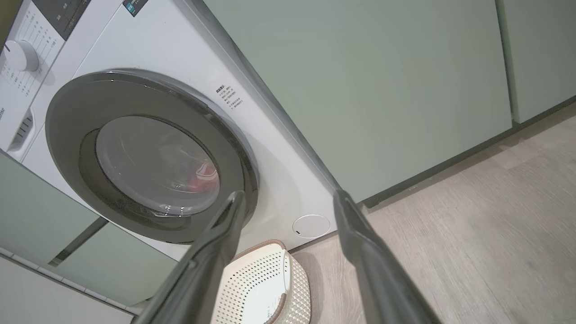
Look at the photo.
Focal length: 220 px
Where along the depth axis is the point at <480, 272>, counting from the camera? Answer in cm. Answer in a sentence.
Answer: Measured from the camera, the point at <480, 272> is 44.2 centimeters away.
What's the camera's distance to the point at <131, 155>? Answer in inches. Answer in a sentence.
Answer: The depth of the point at <131, 155> is 23.2 inches.
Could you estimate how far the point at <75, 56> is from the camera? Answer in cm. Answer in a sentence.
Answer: Measured from the camera, the point at <75, 56> is 40.1 centimeters away.
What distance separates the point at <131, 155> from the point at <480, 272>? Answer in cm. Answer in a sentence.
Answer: The distance from the point at <131, 155> to the point at <480, 272> is 88.0 centimeters.
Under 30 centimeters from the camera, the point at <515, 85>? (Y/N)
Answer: N.
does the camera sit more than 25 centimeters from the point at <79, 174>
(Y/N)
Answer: Y.
